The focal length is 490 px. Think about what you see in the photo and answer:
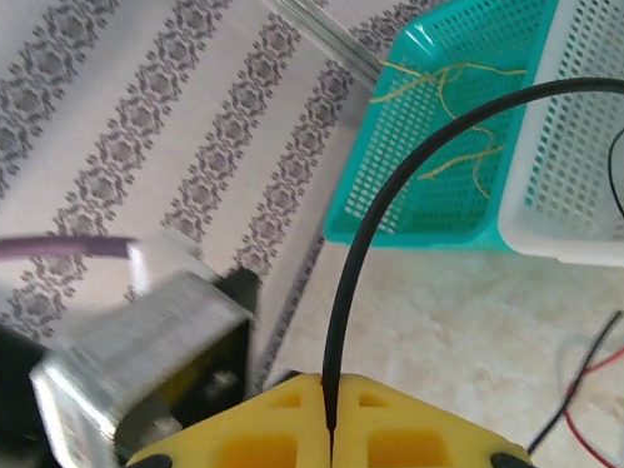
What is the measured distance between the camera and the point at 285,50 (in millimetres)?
846

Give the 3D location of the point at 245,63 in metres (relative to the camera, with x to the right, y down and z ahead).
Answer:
(-0.110, -0.284, 0.809)

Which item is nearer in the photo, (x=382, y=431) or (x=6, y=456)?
(x=382, y=431)

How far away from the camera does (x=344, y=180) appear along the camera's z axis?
650 millimetres

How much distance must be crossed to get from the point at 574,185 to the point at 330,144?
20.71 inches

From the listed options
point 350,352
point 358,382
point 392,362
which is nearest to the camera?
point 358,382

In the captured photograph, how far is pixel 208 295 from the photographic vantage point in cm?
12.6

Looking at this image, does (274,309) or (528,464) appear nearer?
(528,464)

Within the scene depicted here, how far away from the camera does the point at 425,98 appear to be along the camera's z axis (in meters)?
0.703

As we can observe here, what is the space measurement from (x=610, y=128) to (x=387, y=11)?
0.440 m

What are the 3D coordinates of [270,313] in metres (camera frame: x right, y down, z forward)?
(-0.072, 0.137, 0.865)

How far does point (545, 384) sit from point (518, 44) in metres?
0.426

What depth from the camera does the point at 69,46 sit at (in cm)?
67.1

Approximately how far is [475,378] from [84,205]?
55.8cm

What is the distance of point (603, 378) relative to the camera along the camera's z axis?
39.8cm

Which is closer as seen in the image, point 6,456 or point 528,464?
point 528,464

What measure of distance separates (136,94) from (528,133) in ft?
1.805

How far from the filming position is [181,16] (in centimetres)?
74.8

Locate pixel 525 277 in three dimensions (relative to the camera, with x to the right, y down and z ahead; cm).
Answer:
(21.7, 4.4, 49.5)

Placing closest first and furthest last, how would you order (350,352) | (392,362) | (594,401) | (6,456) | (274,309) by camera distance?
(6,456) < (594,401) < (392,362) < (350,352) < (274,309)

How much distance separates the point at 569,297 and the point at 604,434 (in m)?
0.120

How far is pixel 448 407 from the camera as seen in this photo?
1.640 ft

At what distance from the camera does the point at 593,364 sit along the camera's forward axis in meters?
0.408
